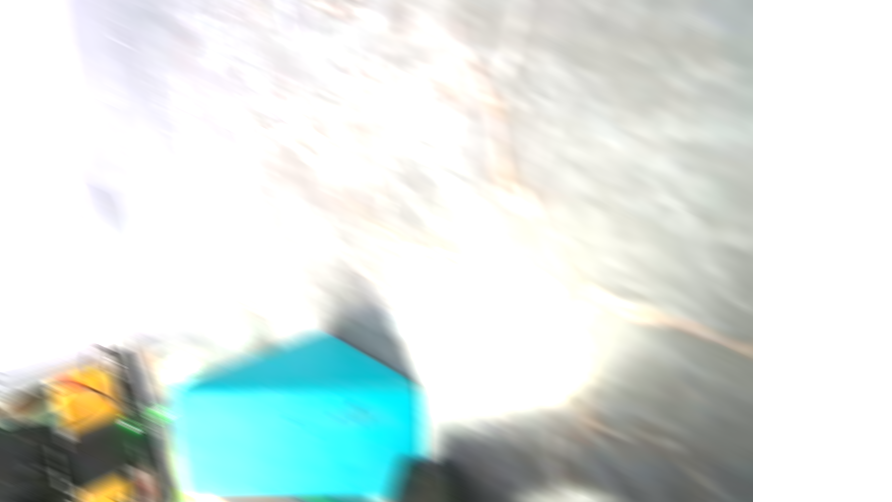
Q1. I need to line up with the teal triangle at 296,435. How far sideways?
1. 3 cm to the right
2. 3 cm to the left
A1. 2. 3 cm to the left

